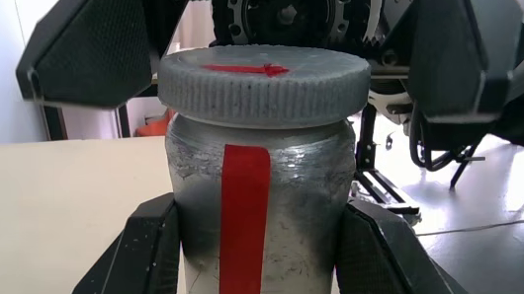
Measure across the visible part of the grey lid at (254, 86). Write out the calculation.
Real size ≈ 4.2 cm
Edge pixels: (158, 86), (368, 86)
Apparent size = 368 - 158 = 210 px
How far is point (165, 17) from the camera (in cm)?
11.7
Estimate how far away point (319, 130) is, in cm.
7.6
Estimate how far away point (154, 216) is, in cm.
8.4
